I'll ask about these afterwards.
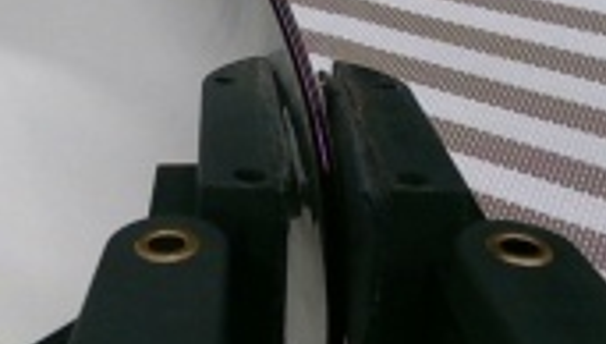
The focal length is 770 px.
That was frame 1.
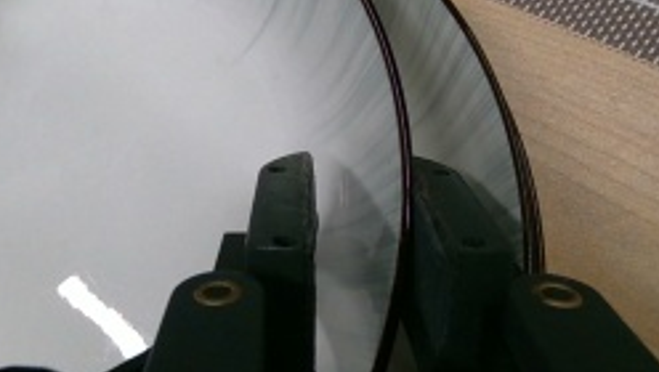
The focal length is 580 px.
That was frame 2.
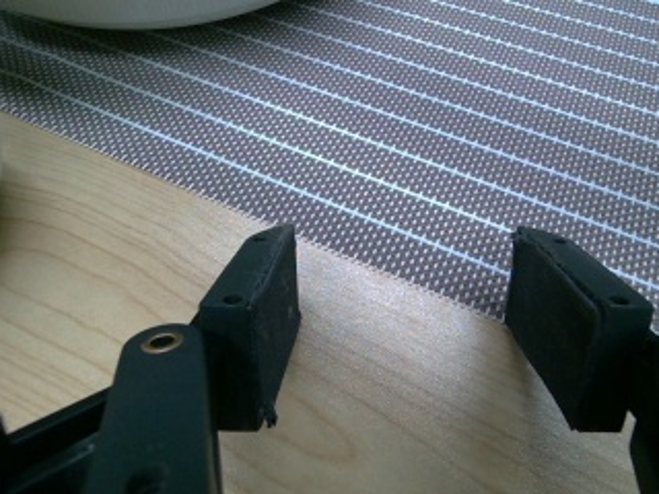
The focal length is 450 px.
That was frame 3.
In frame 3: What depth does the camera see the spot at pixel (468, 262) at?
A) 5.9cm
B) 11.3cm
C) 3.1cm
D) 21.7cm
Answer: B)
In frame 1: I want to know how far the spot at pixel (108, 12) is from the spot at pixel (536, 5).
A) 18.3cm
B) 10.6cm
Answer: A)
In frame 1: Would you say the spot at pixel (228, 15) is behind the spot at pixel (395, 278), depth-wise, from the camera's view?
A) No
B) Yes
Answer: B)
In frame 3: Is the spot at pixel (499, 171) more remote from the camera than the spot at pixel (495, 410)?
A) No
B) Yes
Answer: B)
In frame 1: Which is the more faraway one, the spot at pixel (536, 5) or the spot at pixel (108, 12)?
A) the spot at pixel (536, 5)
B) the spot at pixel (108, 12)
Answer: A)
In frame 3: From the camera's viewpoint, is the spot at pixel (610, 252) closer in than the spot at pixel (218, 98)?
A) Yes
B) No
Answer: A)
